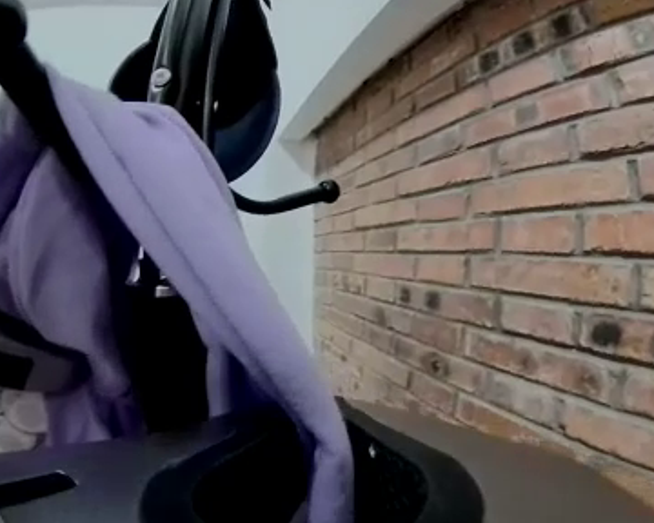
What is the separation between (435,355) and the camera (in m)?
0.472

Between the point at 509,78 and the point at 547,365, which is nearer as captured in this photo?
the point at 547,365

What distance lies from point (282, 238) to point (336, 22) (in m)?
0.673

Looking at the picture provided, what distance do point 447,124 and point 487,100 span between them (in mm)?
88

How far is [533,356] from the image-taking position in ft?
1.017

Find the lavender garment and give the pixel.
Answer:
(218, 278)

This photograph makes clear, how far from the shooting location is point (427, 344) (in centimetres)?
49.0

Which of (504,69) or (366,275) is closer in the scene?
(504,69)

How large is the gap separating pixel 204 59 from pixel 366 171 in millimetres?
575

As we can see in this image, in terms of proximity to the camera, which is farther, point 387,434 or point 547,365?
point 547,365

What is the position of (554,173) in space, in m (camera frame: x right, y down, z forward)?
(0.294, -0.114, 0.288)

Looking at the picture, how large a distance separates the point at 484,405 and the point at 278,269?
0.753 meters

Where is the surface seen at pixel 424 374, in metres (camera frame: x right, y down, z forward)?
(0.189, 0.218, 0.492)

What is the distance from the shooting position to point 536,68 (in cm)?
28.5

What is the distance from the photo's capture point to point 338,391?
807 millimetres

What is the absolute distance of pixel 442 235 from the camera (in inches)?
18.45

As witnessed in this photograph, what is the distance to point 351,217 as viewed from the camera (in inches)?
29.60

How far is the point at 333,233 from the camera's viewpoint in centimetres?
85.4
